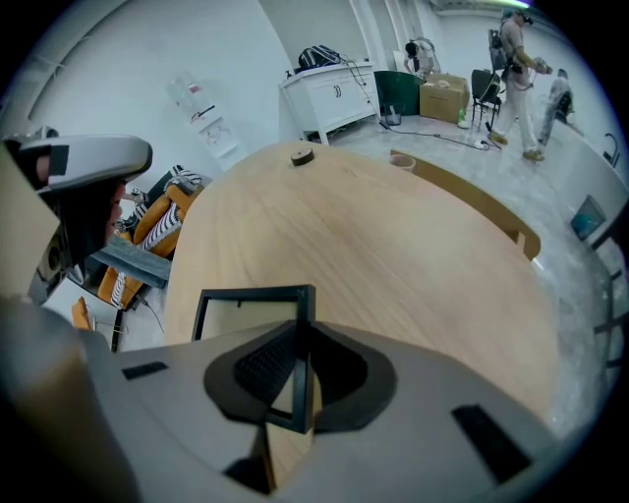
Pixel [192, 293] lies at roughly 8 inches from the camera.
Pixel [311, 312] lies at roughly 4 inches from the camera.
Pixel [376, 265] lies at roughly 6 inches from the camera.
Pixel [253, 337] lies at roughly 3 inches from the camera.
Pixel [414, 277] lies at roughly 5 inches from the camera.
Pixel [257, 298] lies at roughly 5 inches from the camera.
